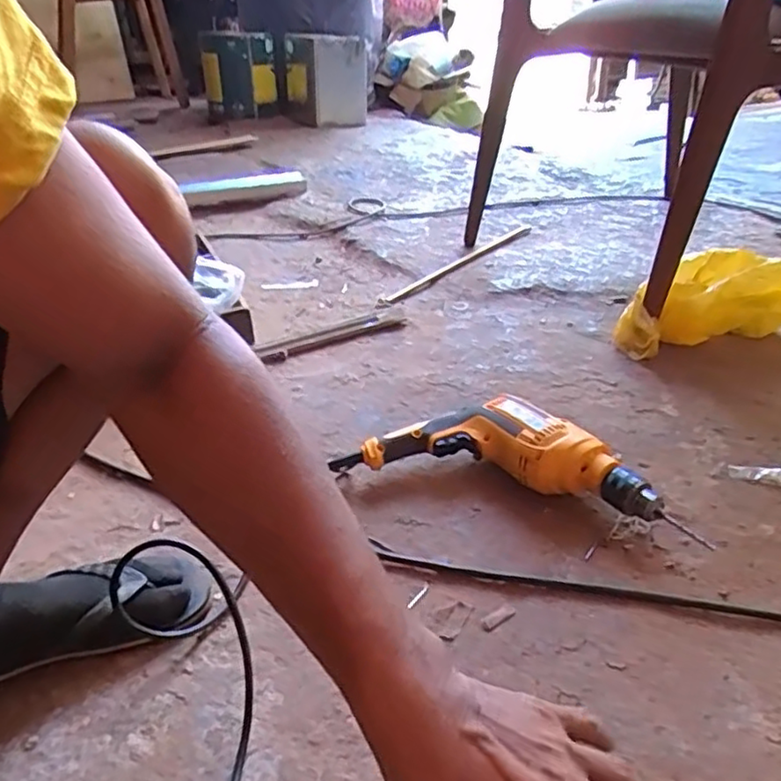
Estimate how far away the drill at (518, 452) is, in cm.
73.1
